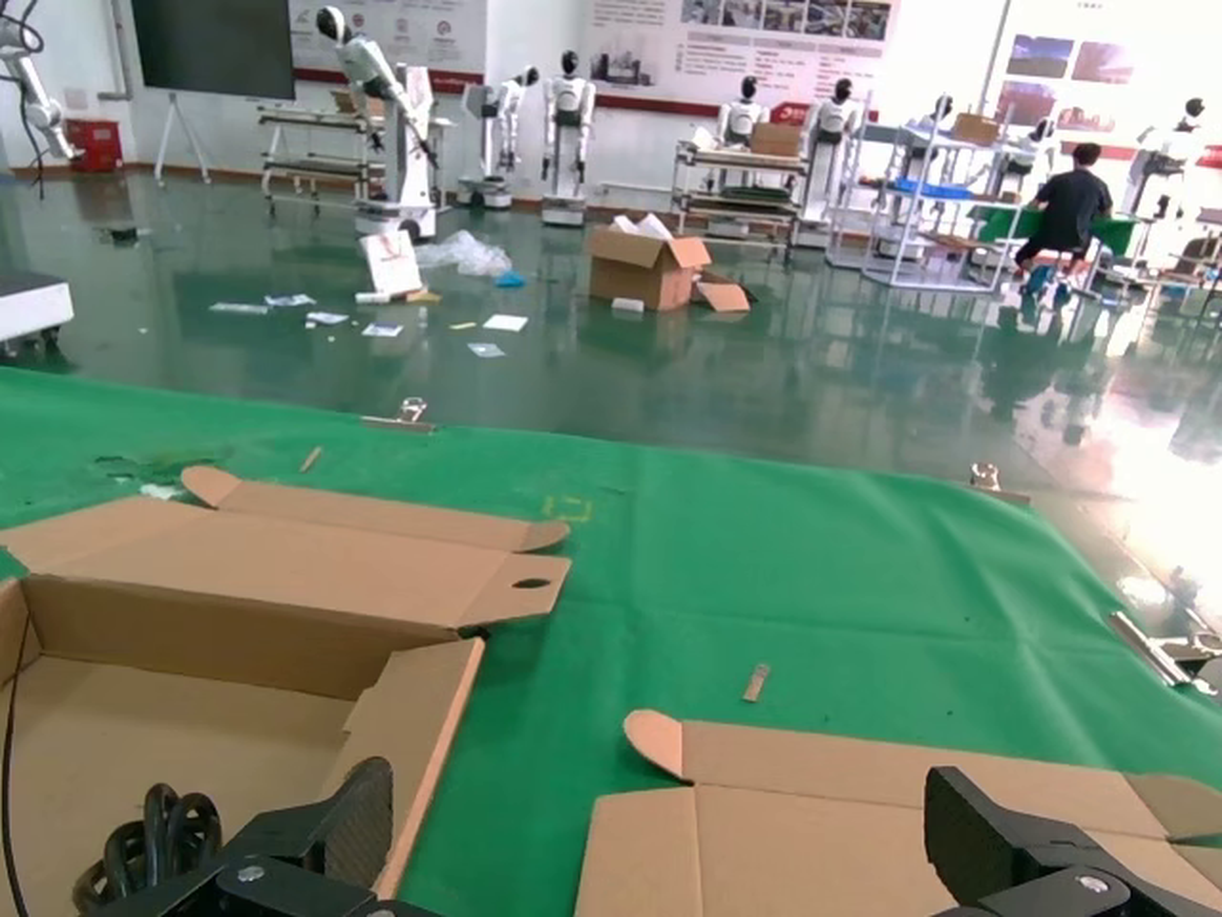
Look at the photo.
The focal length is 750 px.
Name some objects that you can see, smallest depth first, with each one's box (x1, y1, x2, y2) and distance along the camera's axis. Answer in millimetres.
1. cardboard box on floor: [577, 711, 1222, 917], 348 mm
2. open brown cardboard box: [0, 468, 569, 917], 403 mm
3. white humanoid robot: [0, 19, 80, 357], 2647 mm
4. open brown cardboard box: [588, 227, 712, 311], 4124 mm
5. clear plastic bag: [416, 231, 512, 277], 4724 mm
6. white humanoid robot: [1123, 97, 1205, 220], 4899 mm
7. white humanoid robot: [315, 6, 437, 241], 5253 mm
8. white humanoid robot: [802, 78, 857, 224], 5417 mm
9. black display screen: [132, 0, 294, 99], 5792 mm
10. white humanoid robot: [716, 76, 769, 149], 5832 mm
11. red box: [65, 118, 122, 172], 5880 mm
12. white humanoid robot: [542, 50, 596, 227], 5995 mm
13. white humanoid robot: [458, 67, 538, 210], 6106 mm
14. metal workbench: [672, 141, 810, 262], 6139 mm

